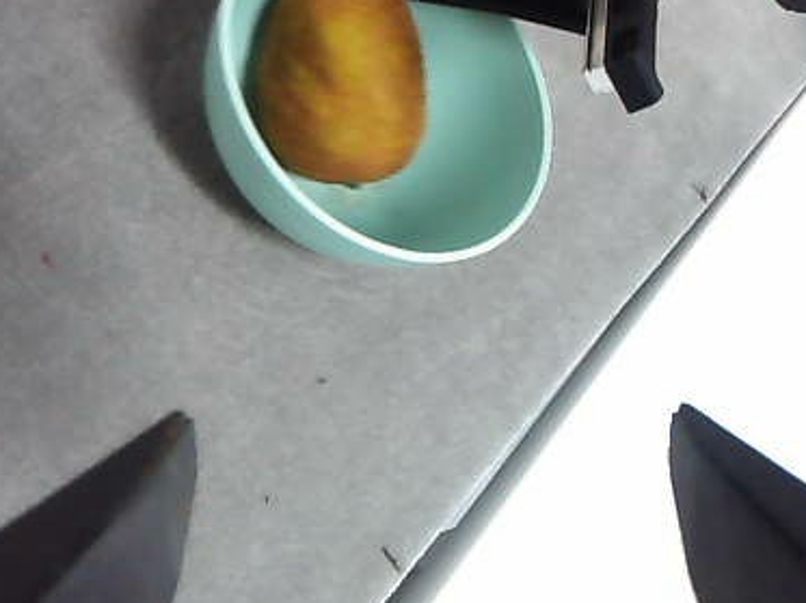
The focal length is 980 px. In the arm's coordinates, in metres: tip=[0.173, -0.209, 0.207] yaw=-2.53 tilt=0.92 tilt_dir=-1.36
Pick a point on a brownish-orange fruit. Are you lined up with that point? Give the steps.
Brownish-orange fruit: pixel (340, 59)
Where the gripper would land, going straight down: (134, 577)
Error right in the picture ≈ 0.033 m
Error up in the picture ≈ 0.149 m
Picture right, in the arm's axes = (cos(yaw), sin(yaw)) = (cos(-2.53), sin(-2.53)) = (-0.819, -0.574)
Picture up, in the arm's axes = (-sin(yaw), cos(yaw)) = (0.574, -0.819)
Move = error right × picture right + error up × picture up = 0.033 × (-0.819, -0.574) + 0.149 × (0.574, -0.819) = (0.058, -0.141) m
Goal = tip + move = (0.173, -0.209) + (0.058, -0.141) = (0.231, -0.350) m
Length of the move = √(0.058² + (-0.141)²) = 0.152 m
Lined up (within 0.02 m)? 0.152 ≥ 0.02, so no
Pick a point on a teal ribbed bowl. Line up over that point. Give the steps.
Teal ribbed bowl: pixel (469, 189)
Where the gripper would land, going straight down: (134, 577)
Error right in the picture ≈ 0.089 m
Error up in the picture ≈ 0.125 m
Picture right, in the arm's axes = (cos(yaw), sin(yaw)) = (cos(-2.53), sin(-2.53)) = (-0.819, -0.574)
Picture up, in the arm's axes = (-sin(yaw), cos(yaw)) = (0.574, -0.819)
Move = error right × picture right + error up × picture up = 0.089 × (-0.819, -0.574) + 0.125 × (0.574, -0.819) = (-0.001, -0.153) m
Goal = tip + move = (0.173, -0.209) + (-0.001, -0.153) = (0.172, -0.362) m
Length of the move = √((-0.001)² + (-0.153)²) = 0.153 m
Already lined up (within 0.02 m)? 0.153 ≥ 0.02, so no
